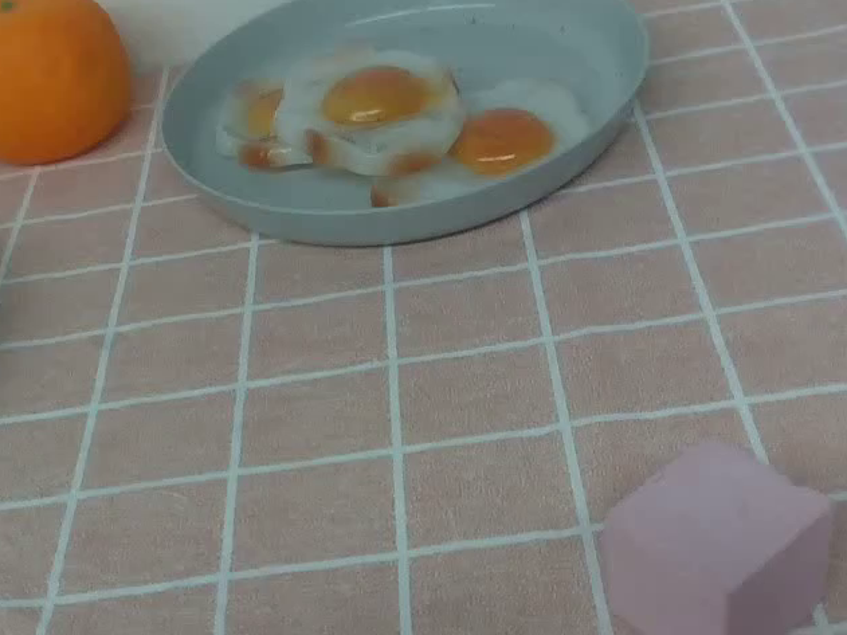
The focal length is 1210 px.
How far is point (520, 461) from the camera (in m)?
0.34
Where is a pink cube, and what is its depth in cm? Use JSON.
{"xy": [718, 532], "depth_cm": 25.8}
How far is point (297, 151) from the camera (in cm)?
45.8
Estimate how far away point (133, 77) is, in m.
0.56
